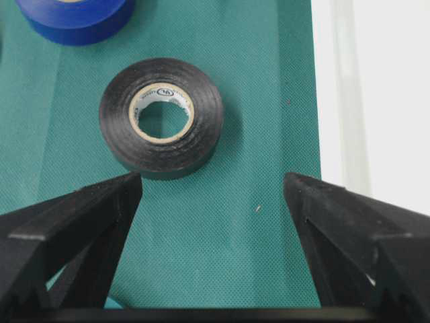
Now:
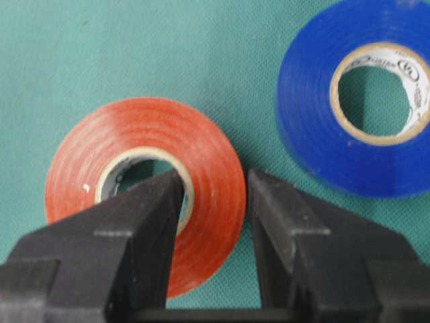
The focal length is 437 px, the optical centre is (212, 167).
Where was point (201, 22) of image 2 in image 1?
out of view
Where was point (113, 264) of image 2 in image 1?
on the gripper
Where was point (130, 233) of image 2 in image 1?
on the gripper
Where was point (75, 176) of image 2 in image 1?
out of view
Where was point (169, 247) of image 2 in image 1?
on the gripper
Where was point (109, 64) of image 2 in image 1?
out of view
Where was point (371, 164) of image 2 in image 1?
[63, 12]
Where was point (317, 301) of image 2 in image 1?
on the gripper
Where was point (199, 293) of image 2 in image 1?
out of view
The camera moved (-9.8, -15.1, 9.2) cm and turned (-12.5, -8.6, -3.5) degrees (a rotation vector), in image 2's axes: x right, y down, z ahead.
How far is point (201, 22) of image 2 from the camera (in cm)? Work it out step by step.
Match in image 1: out of view, so can't triangulate
Estimated depth ≈ 18.1 cm
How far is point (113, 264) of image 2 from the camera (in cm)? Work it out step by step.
Match in image 1: it moves with the camera, so can't triangulate
Estimated depth ≈ 8.1 cm
